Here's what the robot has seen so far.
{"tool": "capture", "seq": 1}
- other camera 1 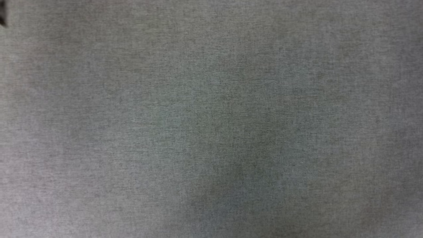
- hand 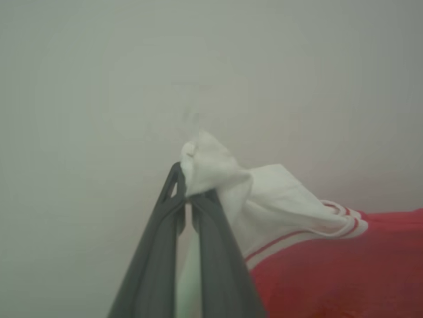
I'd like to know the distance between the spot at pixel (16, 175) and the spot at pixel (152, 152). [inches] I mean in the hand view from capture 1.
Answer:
I'd say 6.9 inches.
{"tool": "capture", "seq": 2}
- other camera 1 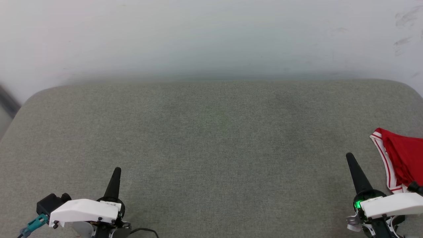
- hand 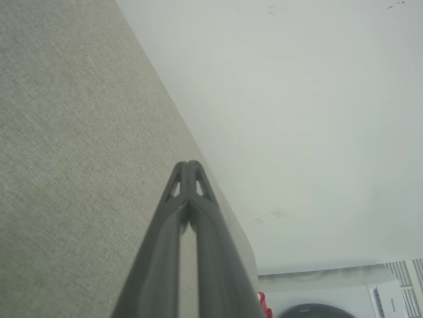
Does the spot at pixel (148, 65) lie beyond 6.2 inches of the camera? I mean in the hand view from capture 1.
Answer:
yes
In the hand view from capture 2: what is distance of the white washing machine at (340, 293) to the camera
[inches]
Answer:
Depth: 42.1 inches.
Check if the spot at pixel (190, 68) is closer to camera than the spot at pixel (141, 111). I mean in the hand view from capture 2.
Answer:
no
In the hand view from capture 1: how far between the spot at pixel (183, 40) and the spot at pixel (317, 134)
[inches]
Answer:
I get 7.4 inches.
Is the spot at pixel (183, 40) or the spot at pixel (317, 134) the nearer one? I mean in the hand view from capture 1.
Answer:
The closer one is the spot at pixel (183, 40).
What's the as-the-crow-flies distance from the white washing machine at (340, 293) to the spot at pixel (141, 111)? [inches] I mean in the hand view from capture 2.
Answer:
Somewhere around 50.4 inches.
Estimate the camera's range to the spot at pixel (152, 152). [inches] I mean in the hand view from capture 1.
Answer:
The camera is 10.0 inches from the spot at pixel (152, 152).
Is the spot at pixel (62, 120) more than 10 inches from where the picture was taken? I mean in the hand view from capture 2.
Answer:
no
